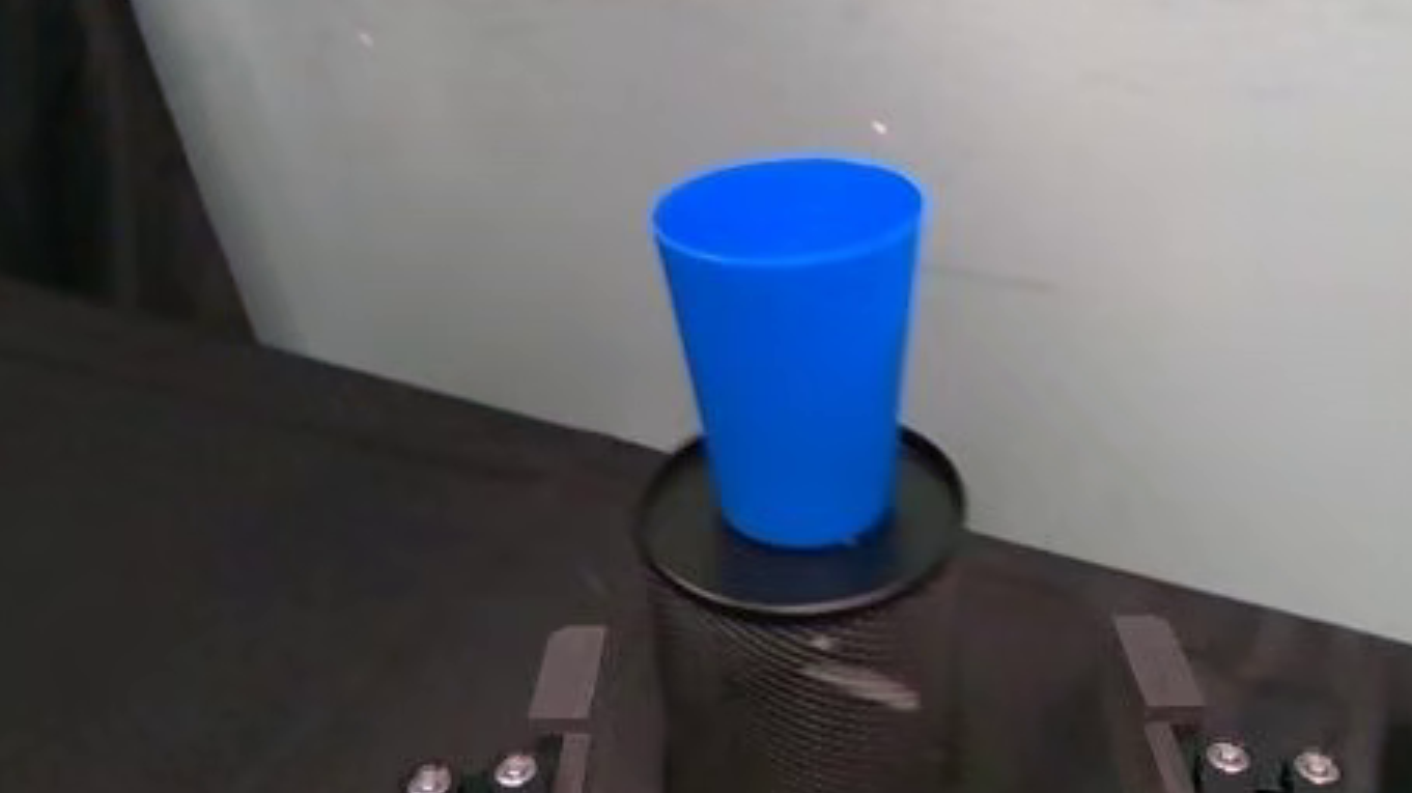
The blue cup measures 4.9cm across.
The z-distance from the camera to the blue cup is 27.6cm.
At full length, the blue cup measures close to 9.5cm.
